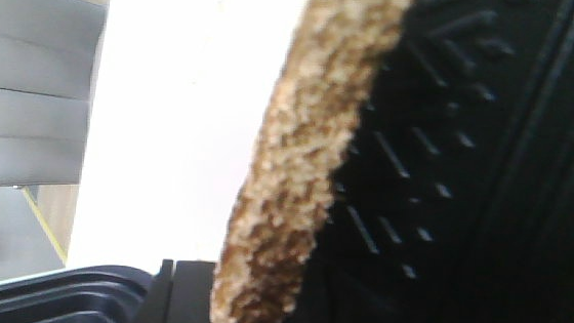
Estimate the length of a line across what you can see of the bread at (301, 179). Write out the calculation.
Real size ≈ 1.4 cm
Edge pixels: (252, 161), (334, 192)
Apparent size = √((334 - 252)² + (192 - 161)²) = 88 px
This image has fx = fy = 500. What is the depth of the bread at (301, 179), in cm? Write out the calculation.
Distance from the camera = focal length · real size / apparent size = 500 · 1.4 / 88 = 8.0 cm
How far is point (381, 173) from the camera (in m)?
0.14
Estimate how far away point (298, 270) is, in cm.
8.4
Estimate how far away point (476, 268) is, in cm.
12.0
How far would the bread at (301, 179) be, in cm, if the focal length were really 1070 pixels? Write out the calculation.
Distance from the camera = focal length · real size / apparent size = 1070 · 1.4 / 88 = 17.0 cm
